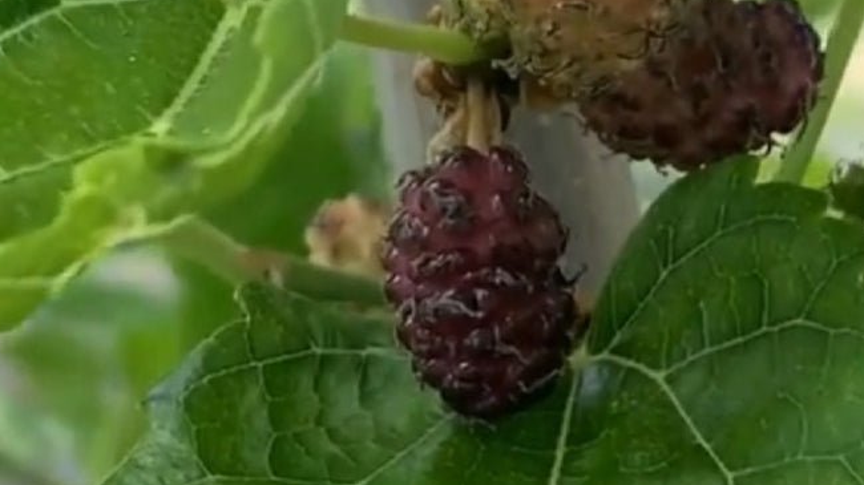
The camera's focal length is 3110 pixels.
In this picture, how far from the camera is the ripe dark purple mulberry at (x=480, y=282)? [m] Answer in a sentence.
From where the picture was taken, the ripe dark purple mulberry at (x=480, y=282) is about 0.210 m away.

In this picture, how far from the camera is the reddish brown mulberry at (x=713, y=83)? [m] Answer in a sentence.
From where the picture was taken, the reddish brown mulberry at (x=713, y=83) is about 0.221 m away.

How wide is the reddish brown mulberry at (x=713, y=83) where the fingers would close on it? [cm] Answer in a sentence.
The reddish brown mulberry at (x=713, y=83) is approximately 1.1 cm in width.

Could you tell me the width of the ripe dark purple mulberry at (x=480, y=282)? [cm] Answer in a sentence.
The physical width of the ripe dark purple mulberry at (x=480, y=282) comes out to 1.2 cm.

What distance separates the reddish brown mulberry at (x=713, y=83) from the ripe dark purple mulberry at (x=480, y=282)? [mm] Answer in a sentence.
The segment joining the reddish brown mulberry at (x=713, y=83) and the ripe dark purple mulberry at (x=480, y=282) has a length of 24 mm.

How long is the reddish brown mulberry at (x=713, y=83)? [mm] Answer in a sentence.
Measured along its longest side, the reddish brown mulberry at (x=713, y=83) is about 17 mm.

